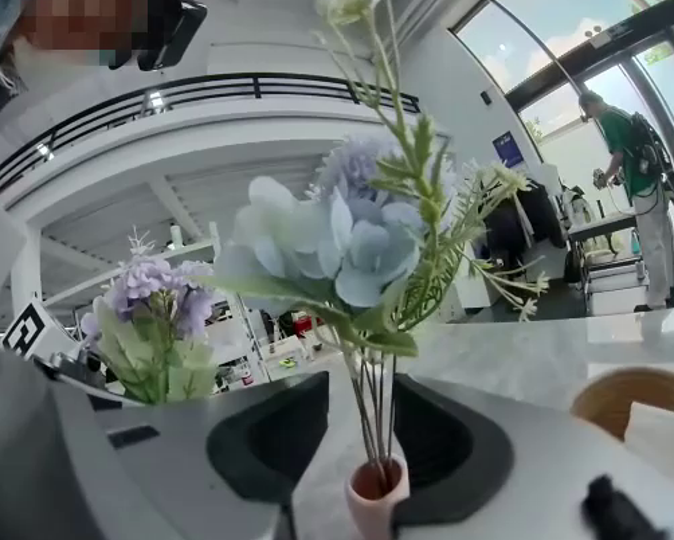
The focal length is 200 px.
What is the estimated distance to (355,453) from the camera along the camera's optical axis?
21.2 cm

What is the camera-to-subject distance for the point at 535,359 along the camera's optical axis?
227 millimetres

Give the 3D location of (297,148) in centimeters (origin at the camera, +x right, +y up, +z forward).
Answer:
(-39.4, 115.4, 177.2)

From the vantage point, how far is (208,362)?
0.548ft

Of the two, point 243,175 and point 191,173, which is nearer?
point 191,173

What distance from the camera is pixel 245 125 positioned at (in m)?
1.503

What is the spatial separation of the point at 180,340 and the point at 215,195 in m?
2.824

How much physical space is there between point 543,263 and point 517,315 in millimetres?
743

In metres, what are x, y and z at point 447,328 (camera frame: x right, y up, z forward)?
(0.324, -0.174, 0.532)

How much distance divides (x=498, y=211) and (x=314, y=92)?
2539mm

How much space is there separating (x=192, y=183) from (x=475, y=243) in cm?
347.2

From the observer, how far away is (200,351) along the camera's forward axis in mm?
166

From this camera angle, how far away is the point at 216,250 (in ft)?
4.516

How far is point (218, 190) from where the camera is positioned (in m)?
2.291

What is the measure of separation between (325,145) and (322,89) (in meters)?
1.084

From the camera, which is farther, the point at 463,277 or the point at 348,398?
the point at 463,277

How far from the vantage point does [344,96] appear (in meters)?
2.159

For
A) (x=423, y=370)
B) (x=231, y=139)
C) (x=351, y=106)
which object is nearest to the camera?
(x=423, y=370)

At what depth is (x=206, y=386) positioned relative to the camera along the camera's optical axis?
16.5 centimetres

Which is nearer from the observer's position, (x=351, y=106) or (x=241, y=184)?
(x=351, y=106)

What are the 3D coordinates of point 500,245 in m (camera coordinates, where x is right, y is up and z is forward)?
(1.684, 0.269, 1.716)

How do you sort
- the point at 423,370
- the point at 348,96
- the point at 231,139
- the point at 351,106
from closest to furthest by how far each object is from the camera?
the point at 423,370
the point at 231,139
the point at 351,106
the point at 348,96

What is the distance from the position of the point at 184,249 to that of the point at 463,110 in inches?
140.38
